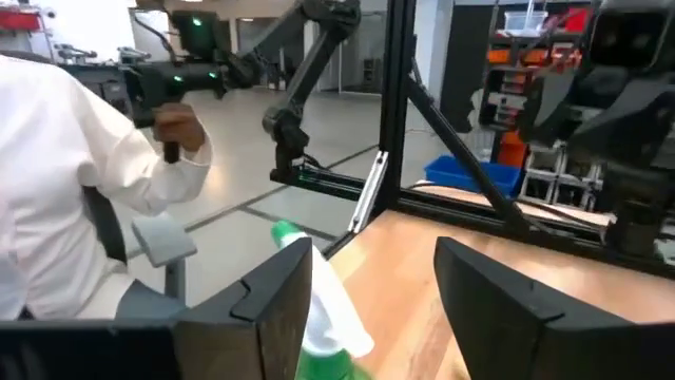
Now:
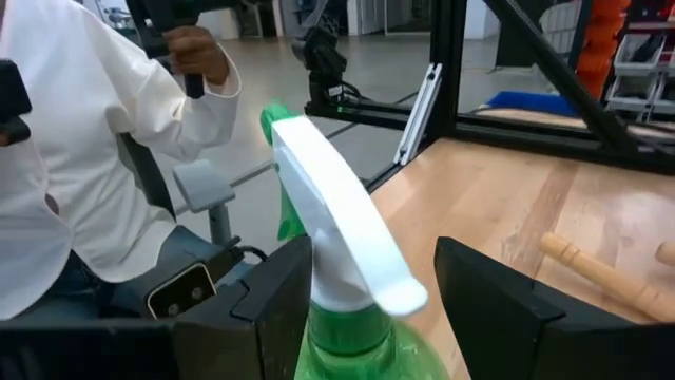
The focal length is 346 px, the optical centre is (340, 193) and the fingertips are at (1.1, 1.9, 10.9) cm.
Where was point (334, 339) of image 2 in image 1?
[316, 373]
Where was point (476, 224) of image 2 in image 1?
[412, 286]
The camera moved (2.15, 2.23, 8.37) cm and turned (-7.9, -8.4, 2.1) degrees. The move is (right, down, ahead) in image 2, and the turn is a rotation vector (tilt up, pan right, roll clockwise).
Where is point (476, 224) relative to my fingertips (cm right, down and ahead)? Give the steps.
Same point in image 1: (412, 286)
Lens distortion: small, but the shift is too small to rely on once the turn is undone
Depth by eye: about 33.0 cm
Right of the camera = (x - centre x) * depth / focal length = (476 - 340) * 33.0 / 346 = 13.0 cm
Down from the camera = (y - centre y) * depth / focal length = (224 - 193) * 33.0 / 346 = 3.0 cm
Offset = (right, down, depth) - fingertips = (13.0, 3.0, 33.0) - (1.1, 1.9, 10.9) = (11.9, 1.1, 22.1) cm
If I closed now, would that point be between the fingertips? no
